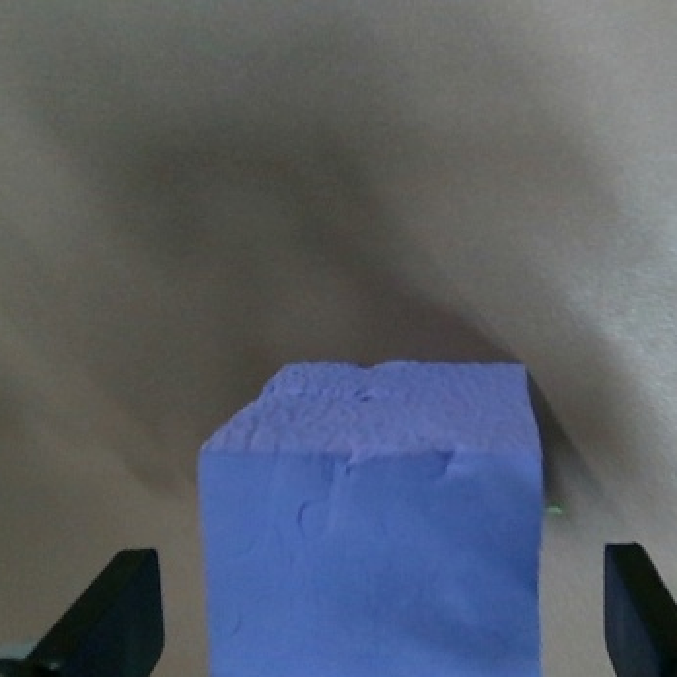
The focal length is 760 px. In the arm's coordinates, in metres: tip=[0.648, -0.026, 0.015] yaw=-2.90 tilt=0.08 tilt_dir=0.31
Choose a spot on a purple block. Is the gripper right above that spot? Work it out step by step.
Purple block: at (372, 497)
Spot straight below the gripper: (384, 555)
Offset right in the image ~ 0.004 m
Offset up in the image ~ 0.029 m
Image right, in the arm's axes = (cos(yaw), sin(yaw)) = (cos(-2.90), sin(-2.90)) = (-0.971, -0.239)
Image up, in the arm's axes = (-sin(yaw), cos(yaw)) = (0.239, -0.971)
Move = offset right * image right + offset up * image up = 0.004 * (-0.971, -0.239) + 0.029 * (0.239, -0.971) = (0.003, -0.029) m
Goal = tip + move = (0.648, -0.026) + (0.003, -0.029) = (0.651, -0.055) m
Distance to move = sqrt(0.003**2 + (-0.029)**2) = 0.029 m
Lined up (within 0.02 m)? 0.029 >= 0.02, so no
